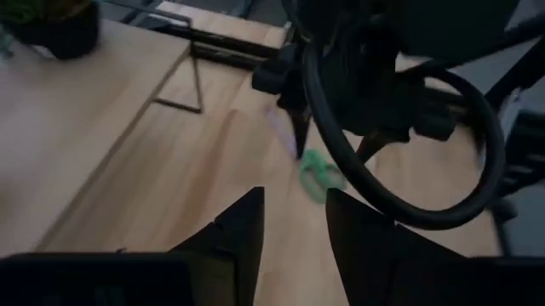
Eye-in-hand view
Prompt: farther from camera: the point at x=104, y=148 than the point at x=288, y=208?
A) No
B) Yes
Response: A)

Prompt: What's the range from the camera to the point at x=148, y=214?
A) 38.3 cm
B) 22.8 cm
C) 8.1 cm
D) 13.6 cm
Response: A)

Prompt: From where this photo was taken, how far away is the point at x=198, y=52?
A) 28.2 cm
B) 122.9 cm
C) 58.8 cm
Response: C)

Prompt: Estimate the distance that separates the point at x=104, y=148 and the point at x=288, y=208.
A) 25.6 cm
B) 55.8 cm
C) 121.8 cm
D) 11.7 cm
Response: A)

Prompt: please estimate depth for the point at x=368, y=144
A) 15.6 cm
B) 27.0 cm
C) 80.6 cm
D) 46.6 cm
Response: B)

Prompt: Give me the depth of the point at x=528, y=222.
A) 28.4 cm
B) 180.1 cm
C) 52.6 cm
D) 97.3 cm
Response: C)

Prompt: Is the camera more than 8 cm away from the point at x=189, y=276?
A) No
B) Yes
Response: A)

